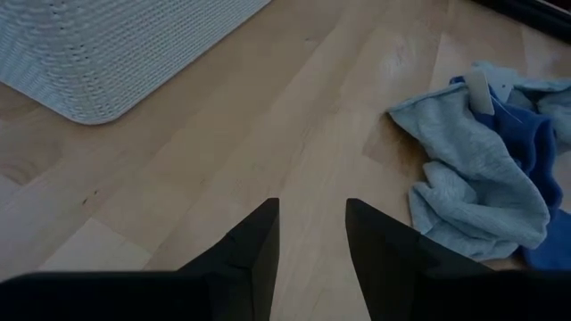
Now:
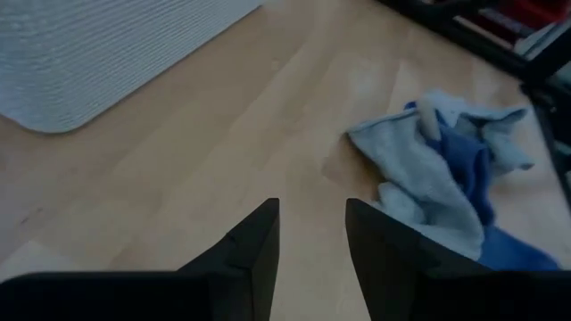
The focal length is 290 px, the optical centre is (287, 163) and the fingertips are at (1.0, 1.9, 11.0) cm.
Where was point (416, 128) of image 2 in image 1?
[464, 104]
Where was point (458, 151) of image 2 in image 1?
[515, 125]
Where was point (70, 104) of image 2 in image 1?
[108, 95]
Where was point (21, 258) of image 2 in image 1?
[84, 235]
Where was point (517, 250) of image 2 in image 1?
out of view
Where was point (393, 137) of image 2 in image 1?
[439, 114]
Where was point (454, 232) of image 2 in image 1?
[512, 212]
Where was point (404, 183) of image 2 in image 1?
[453, 161]
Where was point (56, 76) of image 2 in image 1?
[94, 67]
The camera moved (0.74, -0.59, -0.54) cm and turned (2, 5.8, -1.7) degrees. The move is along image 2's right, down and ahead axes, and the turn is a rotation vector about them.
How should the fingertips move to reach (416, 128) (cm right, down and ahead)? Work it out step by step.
In image 1: (464, 104)
Lens distortion: small, but the point shifts too little to triangulate reliably
Depth by eye ≈ 25.0 cm
Right of the camera = (x - centre x) × depth / focal length = (416 - 287) × 25.0 / 290 = 11.1 cm
Down from the camera = (y - centre y) × depth / focal length = (128 - 163) × 25.0 / 290 = -3.0 cm
Offset = (right, down, depth) - fingertips = (11.1, -3.0, 25.0) - (1.0, 1.9, 11.0) = (10.1, -4.9, 14.0) cm
Between the fingers? no
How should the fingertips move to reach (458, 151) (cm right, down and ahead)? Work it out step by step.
In image 1: (515, 125)
Lens distortion: small, but the point shifts too little to triangulate reliably
Depth by eye ≈ 22.0 cm
Right of the camera = (x - centre x) × depth / focal length = (458 - 287) × 22.0 / 290 = 13.0 cm
Down from the camera = (y - centre y) × depth / focal length = (151 - 163) × 22.0 / 290 = -0.9 cm
Offset = (right, down, depth) - fingertips = (13.0, -0.9, 22.0) - (1.0, 1.9, 11.0) = (12.0, -2.8, 11.0) cm
Between the fingers? no
